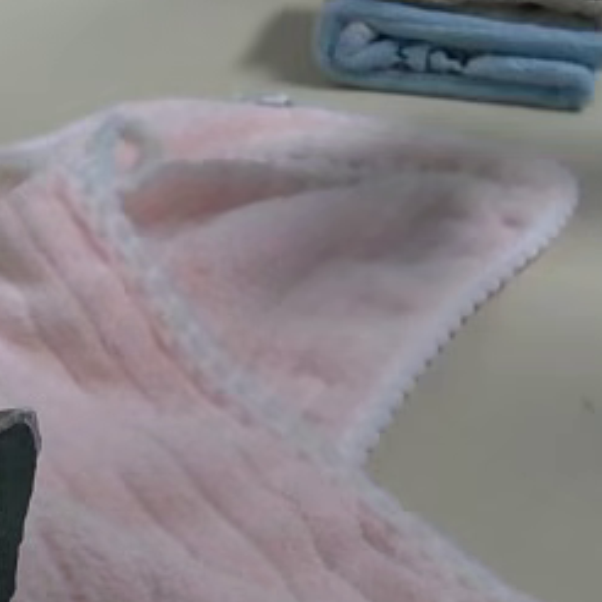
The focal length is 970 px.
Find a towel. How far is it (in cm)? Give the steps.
Position in the image: (375, 42)
Opposite edges: (316, 30), (595, 79)
Apparent size = √((595 - 316)² + (79 - 30)²) = 283 px
True size ≈ 14.4 cm
Depth = focal length · true size / apparent size = 970 · 14.4 / 283 = 49.4 cm
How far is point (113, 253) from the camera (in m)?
0.28
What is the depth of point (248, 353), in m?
0.28
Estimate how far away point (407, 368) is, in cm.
28.8
